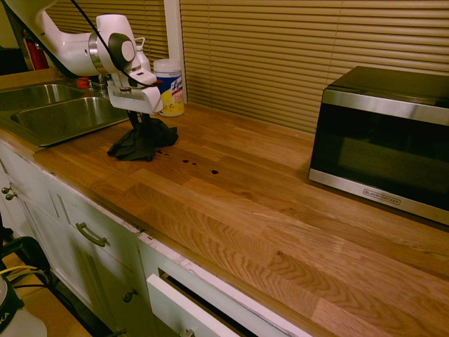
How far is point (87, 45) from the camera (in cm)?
62.7
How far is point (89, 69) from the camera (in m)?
0.66
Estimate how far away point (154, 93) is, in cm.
76.0
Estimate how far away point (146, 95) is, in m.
0.75
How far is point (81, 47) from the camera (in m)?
0.63
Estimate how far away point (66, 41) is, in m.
0.63
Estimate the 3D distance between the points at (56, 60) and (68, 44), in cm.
4.5
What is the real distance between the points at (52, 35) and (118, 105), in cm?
28.3
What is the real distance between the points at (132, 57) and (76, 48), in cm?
12.5
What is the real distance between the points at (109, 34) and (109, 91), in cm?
24.3
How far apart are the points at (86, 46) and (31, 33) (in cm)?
10.2
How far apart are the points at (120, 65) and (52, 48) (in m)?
0.14
